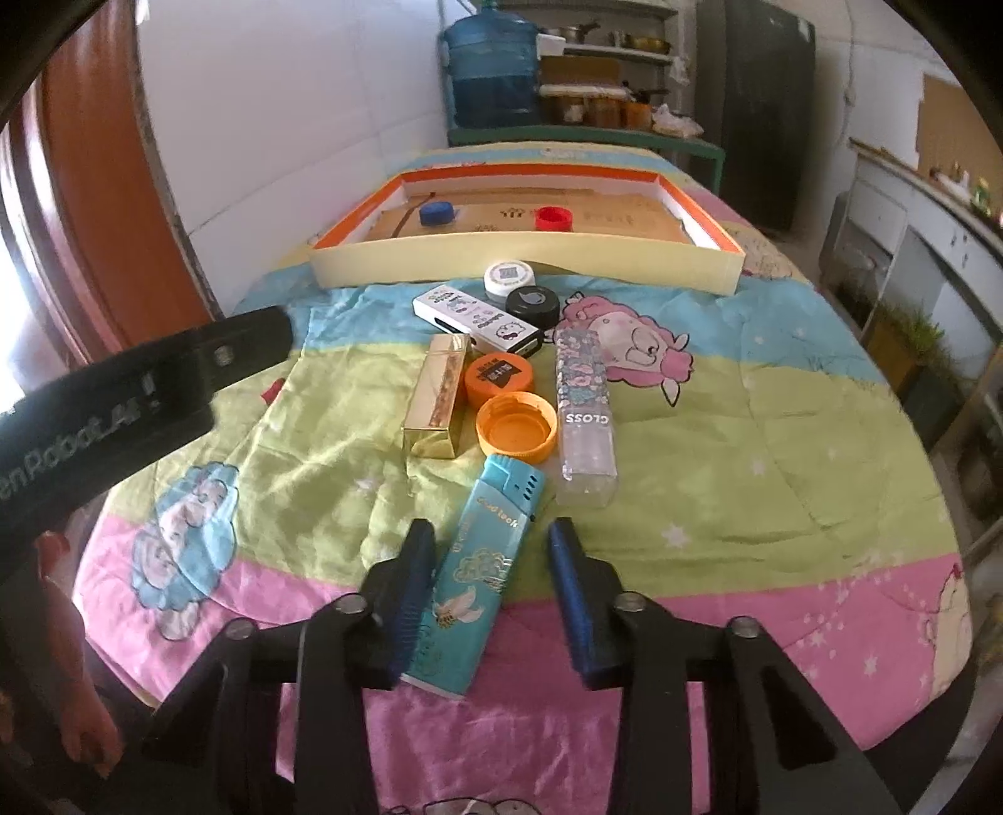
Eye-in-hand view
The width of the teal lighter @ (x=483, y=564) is 21 mm.
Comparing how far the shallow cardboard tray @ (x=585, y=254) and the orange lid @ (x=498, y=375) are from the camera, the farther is the shallow cardboard tray.
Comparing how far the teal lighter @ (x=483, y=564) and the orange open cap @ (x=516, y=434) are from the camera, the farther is the orange open cap.
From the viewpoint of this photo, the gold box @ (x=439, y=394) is 153 mm away.
